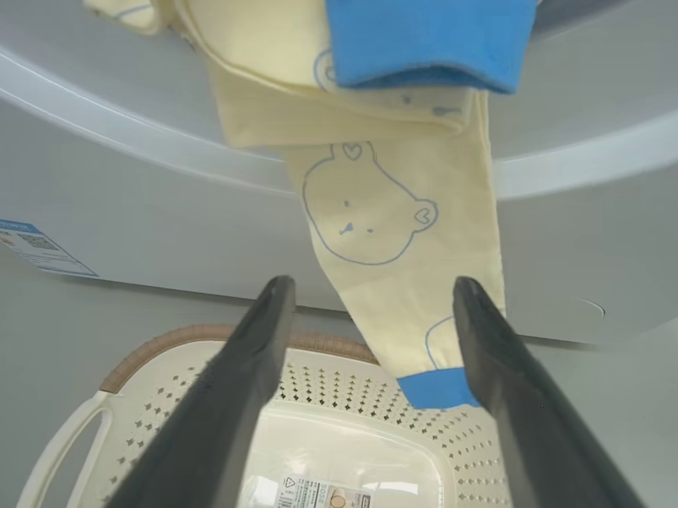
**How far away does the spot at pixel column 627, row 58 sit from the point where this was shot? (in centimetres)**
15.2 cm

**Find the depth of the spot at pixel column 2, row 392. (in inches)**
16.4 in

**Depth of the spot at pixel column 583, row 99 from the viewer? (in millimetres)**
172 mm

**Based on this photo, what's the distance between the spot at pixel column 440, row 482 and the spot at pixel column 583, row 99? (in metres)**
0.330 m

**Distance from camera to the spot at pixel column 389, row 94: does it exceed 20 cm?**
No

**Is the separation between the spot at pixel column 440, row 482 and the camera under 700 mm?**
Yes

